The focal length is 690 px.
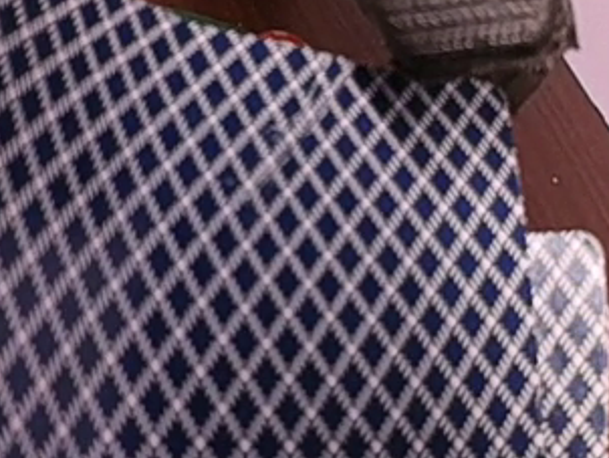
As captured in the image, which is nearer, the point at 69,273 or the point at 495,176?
the point at 69,273

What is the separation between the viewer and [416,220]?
0.228 feet

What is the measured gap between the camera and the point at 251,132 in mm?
66

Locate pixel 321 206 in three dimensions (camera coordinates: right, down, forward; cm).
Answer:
(0.2, -0.2, 6.7)

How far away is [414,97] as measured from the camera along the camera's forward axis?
2.96 inches

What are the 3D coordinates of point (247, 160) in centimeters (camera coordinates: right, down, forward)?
(-0.5, -0.7, 6.5)

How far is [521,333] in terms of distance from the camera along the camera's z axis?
0.067m

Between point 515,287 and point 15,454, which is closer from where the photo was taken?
point 15,454

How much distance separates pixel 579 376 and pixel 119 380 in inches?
1.82

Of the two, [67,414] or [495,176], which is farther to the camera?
[495,176]

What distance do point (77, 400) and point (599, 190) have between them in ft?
1.749

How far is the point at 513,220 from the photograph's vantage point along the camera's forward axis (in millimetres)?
71

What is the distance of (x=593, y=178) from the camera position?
0.519 metres

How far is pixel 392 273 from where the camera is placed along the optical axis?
67 mm

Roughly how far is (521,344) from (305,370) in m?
0.023

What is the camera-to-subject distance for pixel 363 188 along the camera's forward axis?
2.72 inches

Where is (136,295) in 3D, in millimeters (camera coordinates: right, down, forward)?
(-14, 5, 54)

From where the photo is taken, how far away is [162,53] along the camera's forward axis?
0.064 meters

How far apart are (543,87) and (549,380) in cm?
52.9
